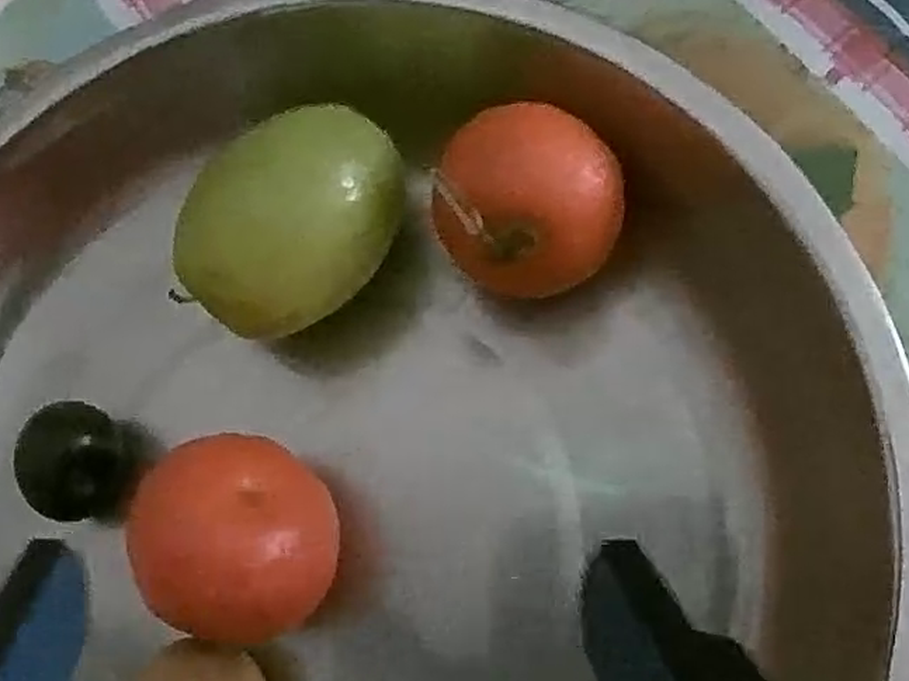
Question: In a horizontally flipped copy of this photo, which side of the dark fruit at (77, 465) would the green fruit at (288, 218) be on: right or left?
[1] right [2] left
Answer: [2] left

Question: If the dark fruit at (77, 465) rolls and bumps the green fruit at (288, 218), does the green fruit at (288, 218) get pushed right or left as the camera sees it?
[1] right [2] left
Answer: [1] right

